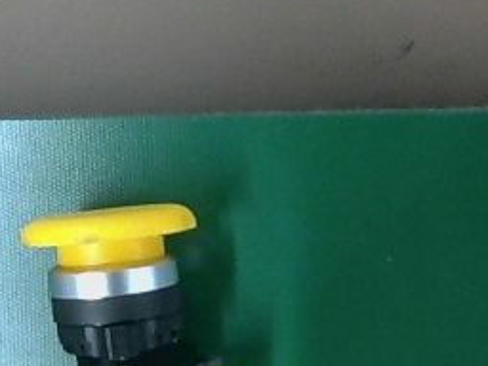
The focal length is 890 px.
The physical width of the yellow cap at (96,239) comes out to 0.013 metres.
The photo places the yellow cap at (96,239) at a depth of 0.195 metres.
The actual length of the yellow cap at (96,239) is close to 0.034 metres.
